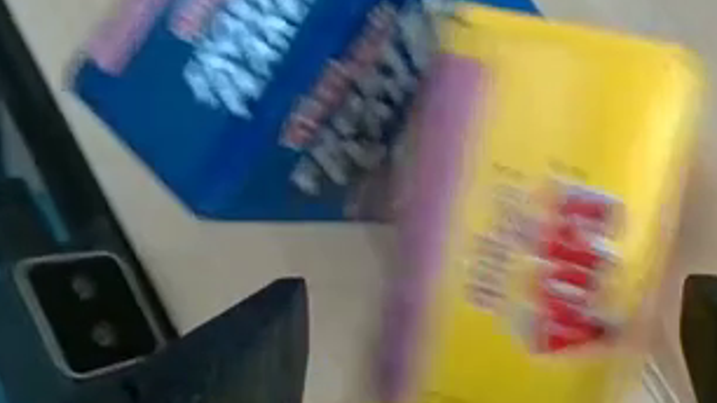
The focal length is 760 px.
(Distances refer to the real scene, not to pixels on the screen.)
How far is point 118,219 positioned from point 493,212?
0.712 feet

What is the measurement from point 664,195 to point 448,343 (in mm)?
38

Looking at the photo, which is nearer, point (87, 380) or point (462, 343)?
point (462, 343)

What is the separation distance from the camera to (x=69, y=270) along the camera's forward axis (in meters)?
0.26

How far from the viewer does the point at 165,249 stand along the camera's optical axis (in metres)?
0.29

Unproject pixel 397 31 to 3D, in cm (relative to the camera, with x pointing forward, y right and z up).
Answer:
(14.1, 0.8, 3.2)

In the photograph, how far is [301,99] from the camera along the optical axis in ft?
0.44

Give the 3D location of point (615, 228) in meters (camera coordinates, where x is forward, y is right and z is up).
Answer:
(0.104, 0.036, -0.004)

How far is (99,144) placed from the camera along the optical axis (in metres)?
0.30

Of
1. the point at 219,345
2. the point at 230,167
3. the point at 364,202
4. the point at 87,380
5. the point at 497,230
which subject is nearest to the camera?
the point at 219,345

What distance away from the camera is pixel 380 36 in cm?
13.9

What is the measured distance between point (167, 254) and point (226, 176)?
16.0cm

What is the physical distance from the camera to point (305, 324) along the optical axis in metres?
0.11

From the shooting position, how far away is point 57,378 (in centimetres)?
23.5

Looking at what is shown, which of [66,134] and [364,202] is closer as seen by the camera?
[364,202]

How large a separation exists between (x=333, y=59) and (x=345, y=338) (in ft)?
0.47

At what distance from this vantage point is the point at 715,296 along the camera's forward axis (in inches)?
3.65
